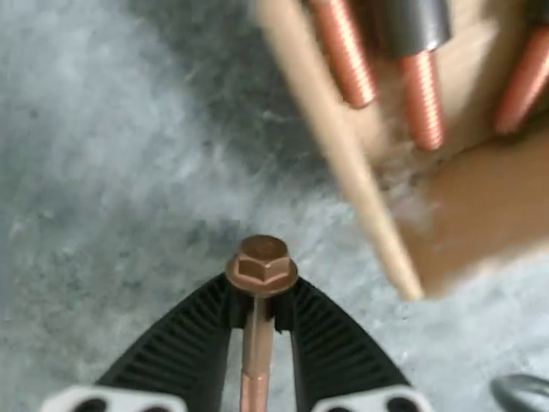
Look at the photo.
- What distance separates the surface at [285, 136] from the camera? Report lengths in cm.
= 11.5
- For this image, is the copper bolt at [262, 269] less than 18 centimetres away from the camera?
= yep
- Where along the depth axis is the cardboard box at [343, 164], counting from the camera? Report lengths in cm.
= 6.7
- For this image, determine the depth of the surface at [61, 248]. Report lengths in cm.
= 13.1
